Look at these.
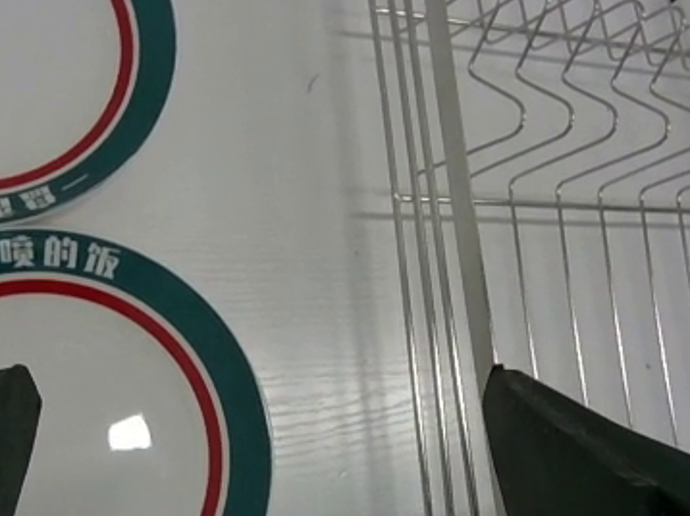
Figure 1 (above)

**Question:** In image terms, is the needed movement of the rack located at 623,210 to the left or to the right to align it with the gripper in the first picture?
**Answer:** left

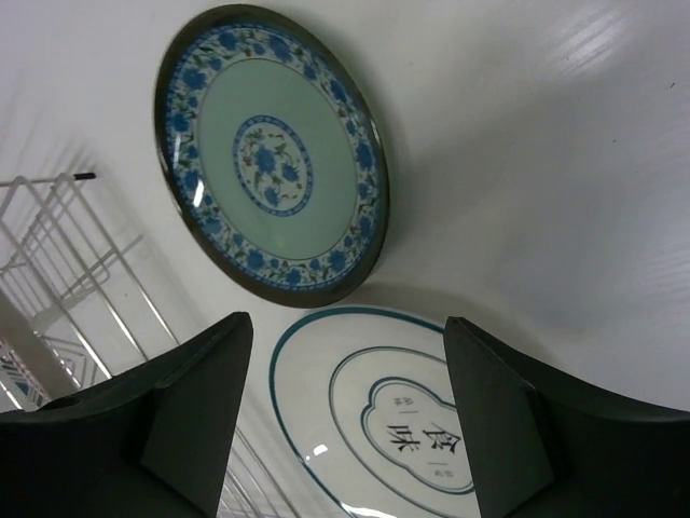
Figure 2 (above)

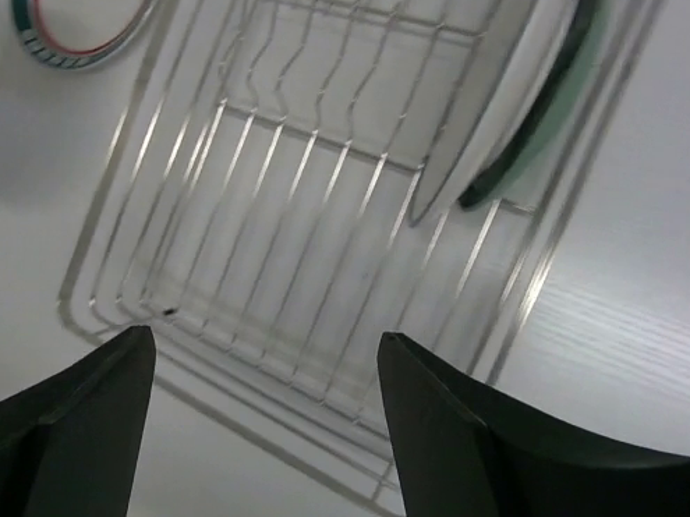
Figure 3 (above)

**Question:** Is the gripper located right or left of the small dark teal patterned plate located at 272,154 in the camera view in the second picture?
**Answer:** right

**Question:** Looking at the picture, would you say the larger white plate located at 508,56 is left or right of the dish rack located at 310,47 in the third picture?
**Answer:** right

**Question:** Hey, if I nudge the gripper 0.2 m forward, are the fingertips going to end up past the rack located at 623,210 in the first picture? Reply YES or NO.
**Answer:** NO

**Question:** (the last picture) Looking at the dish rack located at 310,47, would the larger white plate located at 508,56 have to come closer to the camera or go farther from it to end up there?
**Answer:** farther

